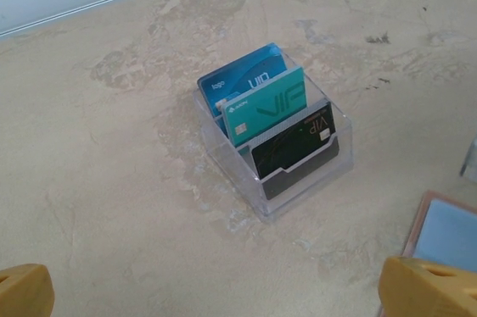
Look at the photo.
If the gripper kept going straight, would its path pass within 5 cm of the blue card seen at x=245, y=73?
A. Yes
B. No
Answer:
A
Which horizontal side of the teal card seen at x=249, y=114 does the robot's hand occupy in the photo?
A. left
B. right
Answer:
A
